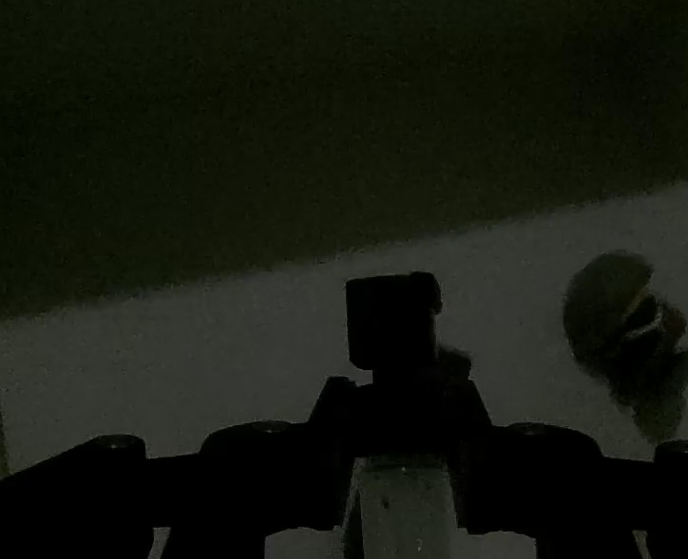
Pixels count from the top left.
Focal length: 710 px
- Quick one: depth of the spot at [121, 151]?
A: 1.252 meters
B: 0.270 meters
C: 0.582 meters
D: 0.126 meters
- B
- What is the depth value of the spot at [458, 179]?
A: 0.058 meters
B: 0.172 meters
C: 0.100 meters
D: 0.294 meters
- D
- Quick one: depth of the spot at [257, 105]?
A: 0.166 meters
B: 0.287 meters
C: 0.056 meters
D: 0.096 meters
- B
- Please report the distance between the lens and the spot at [567, 102].
A: 0.316 meters
B: 0.644 meters
- A
- Find the distance between the spot at [426, 91] and the camera.
A: 1.108 meters
B: 0.304 meters
C: 0.580 meters
- B
- For the log: distance between the spot at [567, 102] and the spot at [426, 91]?
A: 0.040 meters
B: 0.070 meters
C: 0.214 meters
D: 0.122 meters
- B
- Camera distance of the spot at [401, 122]?
A: 0.297 meters
B: 0.142 meters
- A
